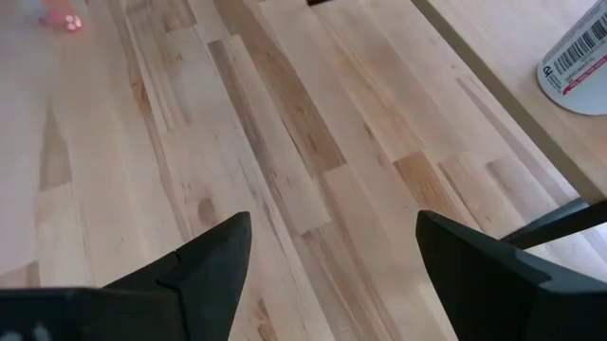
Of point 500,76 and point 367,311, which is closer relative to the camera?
point 500,76

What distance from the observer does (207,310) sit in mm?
70

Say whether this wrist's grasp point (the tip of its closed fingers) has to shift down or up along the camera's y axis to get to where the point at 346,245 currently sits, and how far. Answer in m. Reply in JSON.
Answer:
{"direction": "down", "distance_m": 0.052}

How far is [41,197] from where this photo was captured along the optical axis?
0.301 meters

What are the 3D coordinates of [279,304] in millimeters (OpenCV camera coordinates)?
(-26, 117, 268)

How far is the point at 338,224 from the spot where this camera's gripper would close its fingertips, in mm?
194

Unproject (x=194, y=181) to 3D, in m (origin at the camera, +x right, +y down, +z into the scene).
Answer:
(-0.117, 0.010, 0.314)

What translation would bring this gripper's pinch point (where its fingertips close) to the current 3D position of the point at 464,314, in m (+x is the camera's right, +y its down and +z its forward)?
(0.030, 0.019, -0.030)

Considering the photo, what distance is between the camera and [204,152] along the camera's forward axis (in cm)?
32.8

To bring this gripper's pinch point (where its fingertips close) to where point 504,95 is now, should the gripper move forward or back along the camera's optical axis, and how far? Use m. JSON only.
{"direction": "forward", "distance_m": 0.084}

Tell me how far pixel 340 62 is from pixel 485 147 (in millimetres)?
198

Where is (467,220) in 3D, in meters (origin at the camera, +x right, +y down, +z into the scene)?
(0.157, 0.049, 0.303)

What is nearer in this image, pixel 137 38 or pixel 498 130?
pixel 498 130

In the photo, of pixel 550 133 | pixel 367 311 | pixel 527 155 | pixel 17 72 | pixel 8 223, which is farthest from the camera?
pixel 17 72

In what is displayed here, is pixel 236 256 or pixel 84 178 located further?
pixel 84 178

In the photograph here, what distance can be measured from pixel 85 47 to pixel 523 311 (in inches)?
19.47

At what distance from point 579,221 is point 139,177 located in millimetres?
360

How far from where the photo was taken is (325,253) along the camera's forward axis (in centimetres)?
28.7

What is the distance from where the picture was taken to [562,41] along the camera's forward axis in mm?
176

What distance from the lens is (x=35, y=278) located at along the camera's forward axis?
0.270 meters

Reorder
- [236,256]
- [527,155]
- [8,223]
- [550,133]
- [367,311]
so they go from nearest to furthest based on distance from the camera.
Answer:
[236,256] → [550,133] → [367,311] → [8,223] → [527,155]

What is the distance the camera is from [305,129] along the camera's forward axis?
34.3 cm

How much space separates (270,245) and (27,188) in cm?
25.3

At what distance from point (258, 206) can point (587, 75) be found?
0.260 m

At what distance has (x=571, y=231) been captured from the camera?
7.32 inches

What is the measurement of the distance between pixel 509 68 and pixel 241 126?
25.3cm

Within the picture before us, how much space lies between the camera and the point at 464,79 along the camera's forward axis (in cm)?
38.0
